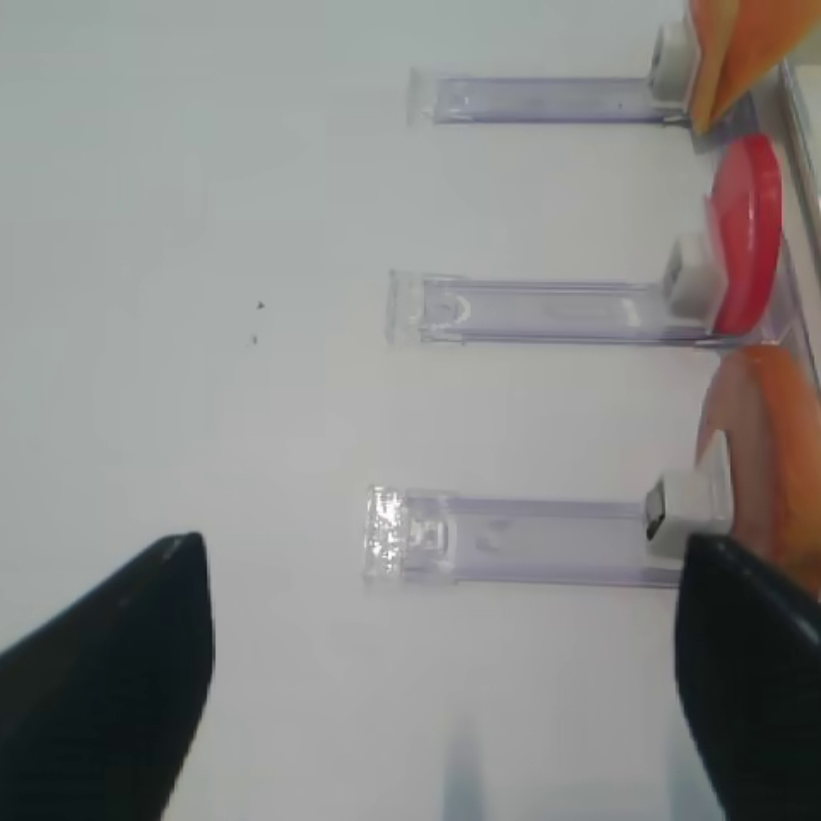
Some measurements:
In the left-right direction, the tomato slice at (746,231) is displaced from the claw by 0.12 m right.
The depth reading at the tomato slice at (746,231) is 0.33 m.
